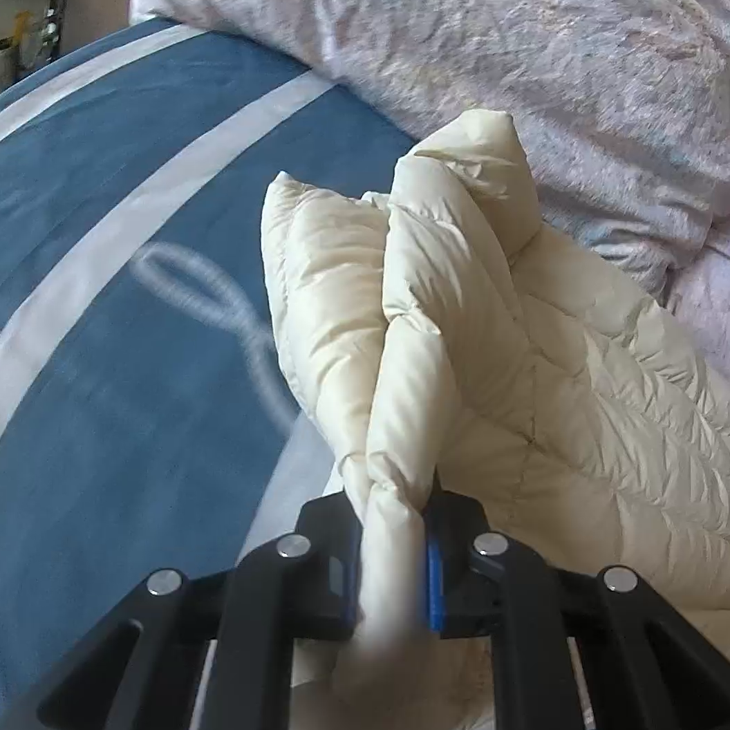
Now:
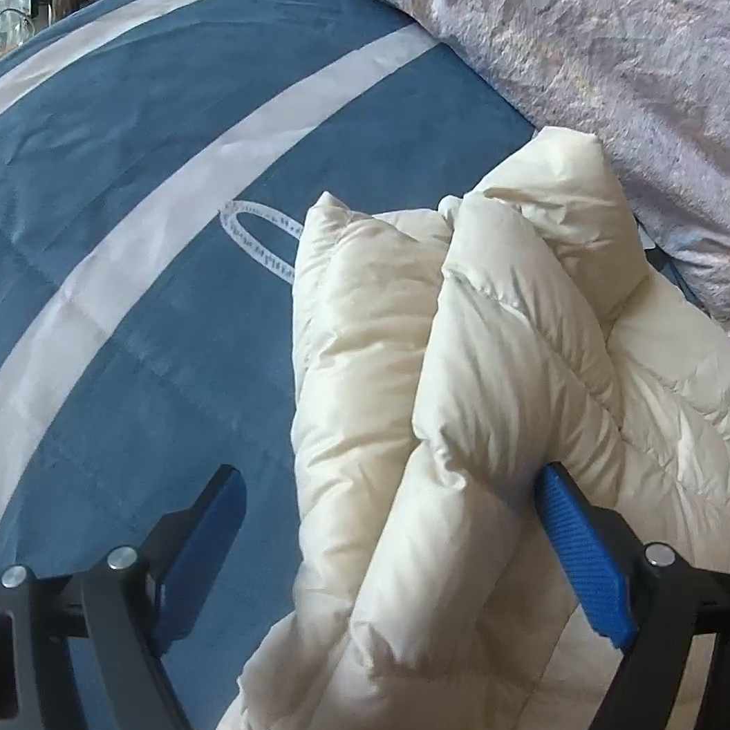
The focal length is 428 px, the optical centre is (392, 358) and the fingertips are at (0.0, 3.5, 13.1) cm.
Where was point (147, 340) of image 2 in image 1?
[75, 365]
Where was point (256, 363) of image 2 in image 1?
[168, 379]
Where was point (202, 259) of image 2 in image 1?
[117, 298]
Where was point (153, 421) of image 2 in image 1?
[81, 434]
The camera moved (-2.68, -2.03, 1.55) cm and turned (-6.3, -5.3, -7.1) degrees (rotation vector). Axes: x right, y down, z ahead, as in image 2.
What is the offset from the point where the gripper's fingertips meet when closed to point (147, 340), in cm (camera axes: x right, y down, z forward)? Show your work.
In image 1: (75, 365)
Lens distortion: too large to triangulate
Estimated depth ≈ 12.4 cm
Right of the camera ≈ -8.1 cm
Down from the camera ≈ -0.6 cm
From the fingertips = (right, down, depth) - fingertips = (-8.1, -0.6, 12.4) - (0.0, 3.5, 13.1) = (-8.1, -4.1, -0.7) cm
If I closed now, would that point be between the fingertips? no
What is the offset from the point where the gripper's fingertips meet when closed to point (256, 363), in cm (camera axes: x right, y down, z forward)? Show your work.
In image 1: (168, 379)
Lens distortion: large, but it has little effect on this depth
Corrected for the turn = (168, 379) rotated by (6.3, 5.3, 7.1) degrees = (217, 308)
Parallax in y = 308 - 363 = -55 px
Pixels from centre = 308 - 358 = -50 px
Depth = (focal length × move down - pixels from centre × move ahead) / parallax = (428 × (-2.03) - (-50) × 1.55) / (-55) = (-868.84 - (-77.5)) / (-55) = -791.34 / (-55) = 14.4 cm
Right of the camera = (x - centre x) × depth / focal length = (256 - 392) × 14.4 / 428 = -4.6 cm
Down from the camera = (y - centre y) × depth / focal length = (363 - 358) × 14.4 / 428 = 0.2 cm
From the fingertips = (right, down, depth) - fingertips = (-4.6, 0.2, 14.4) - (0.0, 3.5, 13.1) = (-4.6, -3.3, 1.3) cm
If I closed now, would that point be between the fingertips? no
